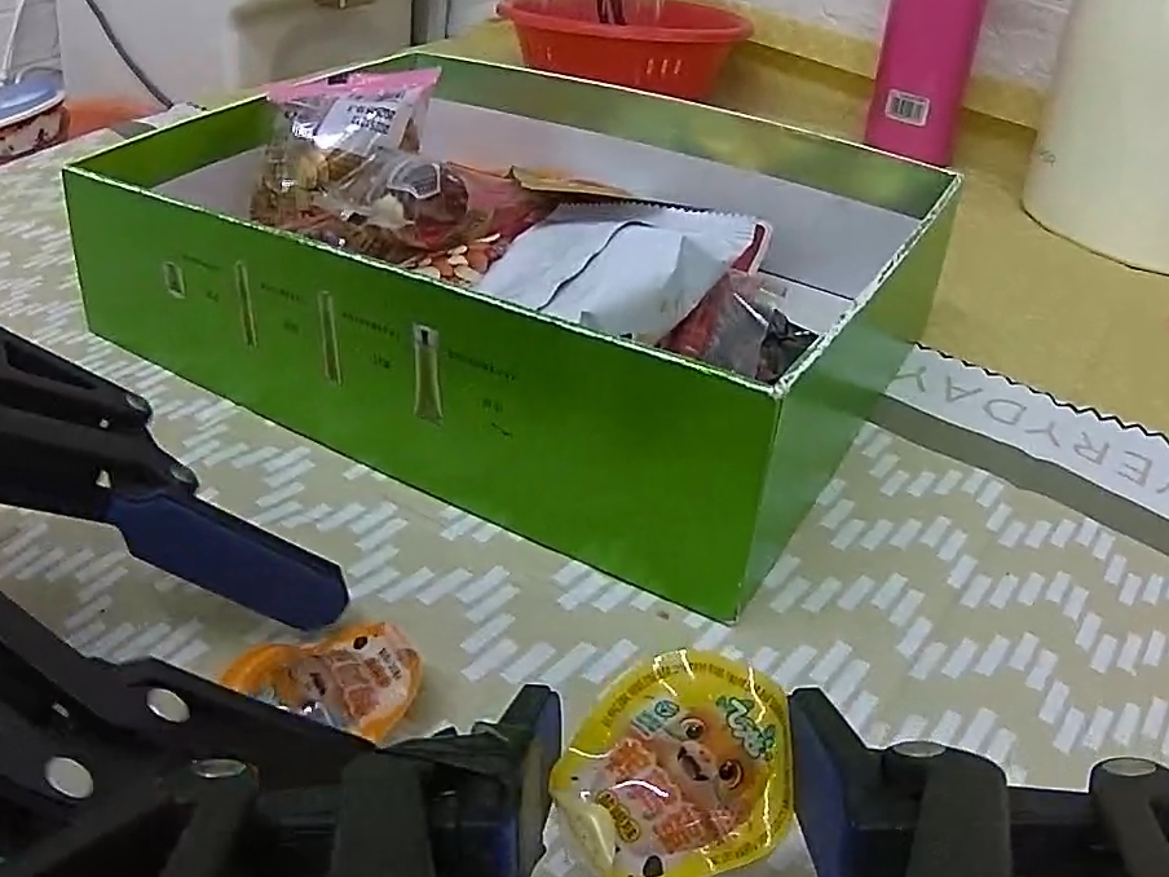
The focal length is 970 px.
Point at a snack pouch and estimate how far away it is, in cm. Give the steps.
Position in the image: (669, 788)
Opposite edges: (637, 666), (715, 873)
Size in pixels = √((715 - 637)² + (873 - 666)²) = 221 px
True size ≈ 3.4 cm
Depth = focal length · true size / size in pixels = 970 · 3.4 / 221 = 14.9 cm
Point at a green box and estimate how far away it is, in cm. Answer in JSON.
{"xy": [654, 466], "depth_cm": 22.3}
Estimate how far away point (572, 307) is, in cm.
25.1
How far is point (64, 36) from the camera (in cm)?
84.9
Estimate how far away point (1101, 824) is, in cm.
8.0
